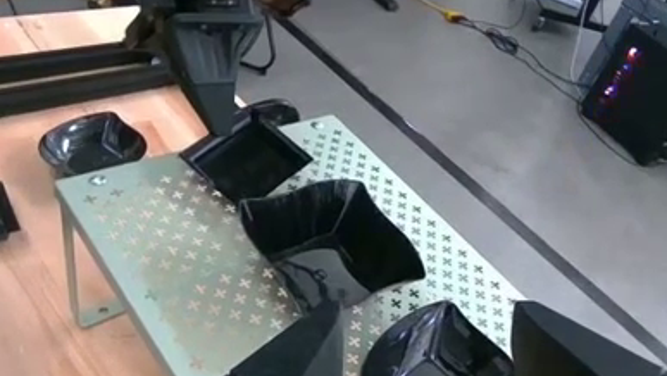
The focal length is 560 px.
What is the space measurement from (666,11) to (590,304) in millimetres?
1671

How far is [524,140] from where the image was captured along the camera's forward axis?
254.3 centimetres

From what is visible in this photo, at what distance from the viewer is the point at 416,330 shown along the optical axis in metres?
0.30

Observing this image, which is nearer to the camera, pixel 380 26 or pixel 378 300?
pixel 378 300

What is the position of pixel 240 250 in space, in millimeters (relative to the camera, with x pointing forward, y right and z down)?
(345, -55, 39)

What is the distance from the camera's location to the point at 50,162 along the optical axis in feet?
1.73

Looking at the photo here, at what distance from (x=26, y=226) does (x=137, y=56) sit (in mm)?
273

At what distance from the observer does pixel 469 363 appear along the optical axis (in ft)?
0.99

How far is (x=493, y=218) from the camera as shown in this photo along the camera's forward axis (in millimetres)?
2074

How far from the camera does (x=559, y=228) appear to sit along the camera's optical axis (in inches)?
83.19

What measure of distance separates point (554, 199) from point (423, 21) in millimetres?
1476

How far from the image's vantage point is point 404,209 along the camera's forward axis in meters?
0.41

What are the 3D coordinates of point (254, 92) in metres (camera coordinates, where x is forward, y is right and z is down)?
(2.347, -0.315, -0.384)

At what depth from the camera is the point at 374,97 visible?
8.294 ft

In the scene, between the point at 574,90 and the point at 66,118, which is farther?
the point at 574,90

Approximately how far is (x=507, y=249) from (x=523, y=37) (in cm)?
196.7

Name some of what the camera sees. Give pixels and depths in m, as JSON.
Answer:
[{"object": "square plate", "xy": [249, 159], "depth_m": 0.384}]

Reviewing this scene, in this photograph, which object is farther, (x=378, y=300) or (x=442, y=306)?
(x=378, y=300)
